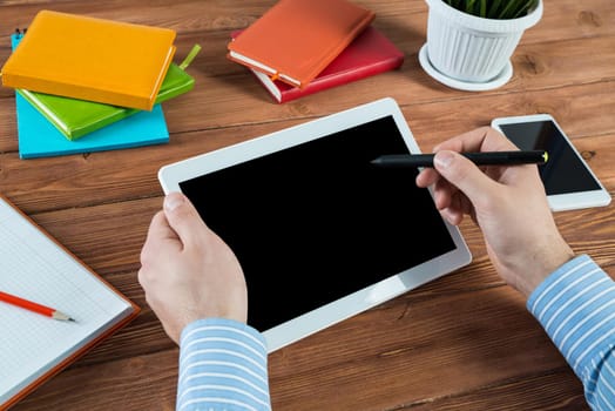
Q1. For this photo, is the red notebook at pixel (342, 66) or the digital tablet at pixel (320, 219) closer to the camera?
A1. digital tablet

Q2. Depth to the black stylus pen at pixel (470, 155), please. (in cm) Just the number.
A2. 91.0

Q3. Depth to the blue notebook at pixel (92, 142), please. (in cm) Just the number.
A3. 97.5

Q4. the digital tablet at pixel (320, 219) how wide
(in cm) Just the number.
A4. 19.6

